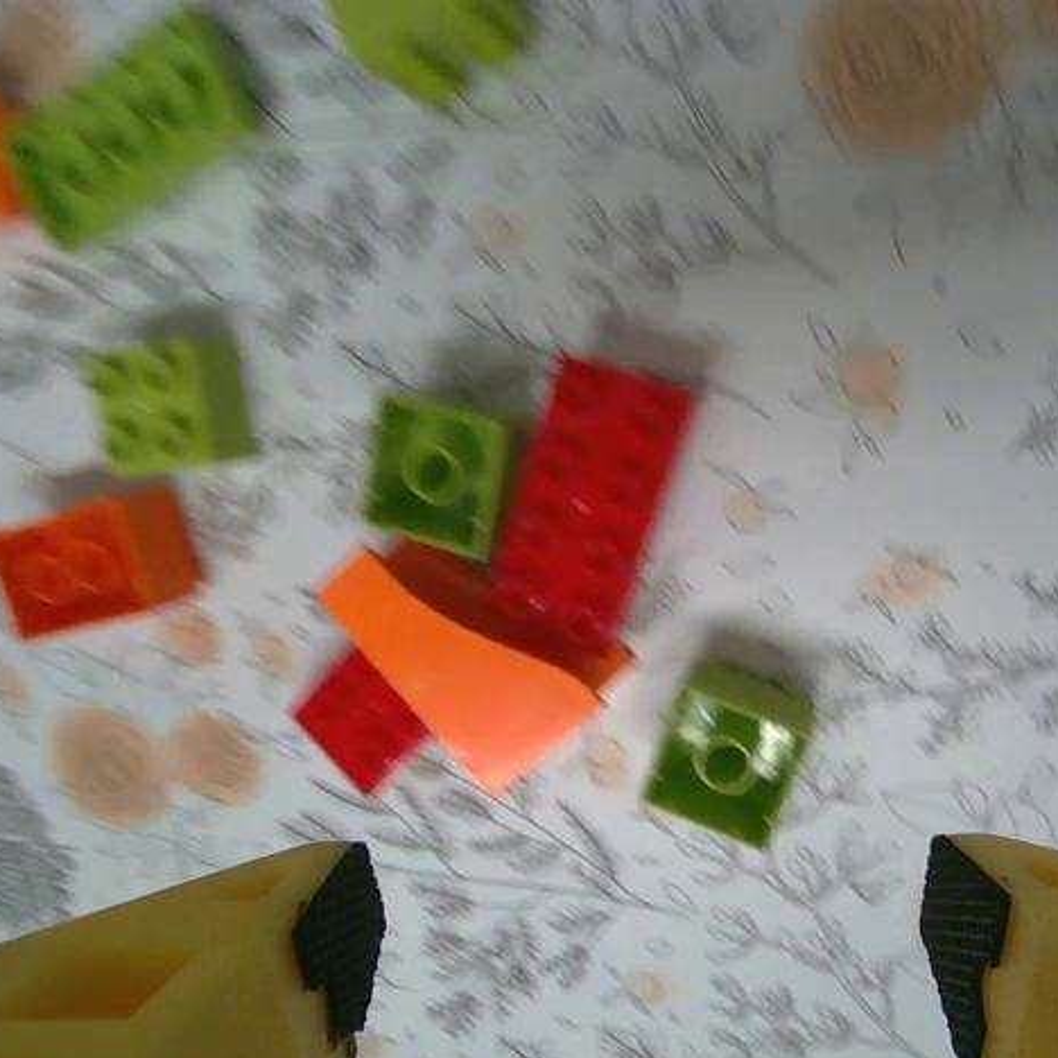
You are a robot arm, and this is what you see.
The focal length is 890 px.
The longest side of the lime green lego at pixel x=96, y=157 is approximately 6.8 cm.
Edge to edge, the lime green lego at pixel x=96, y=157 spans 3.3 cm.
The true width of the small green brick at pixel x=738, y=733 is 3.1 cm.
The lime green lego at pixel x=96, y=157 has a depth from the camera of 21.9 cm.
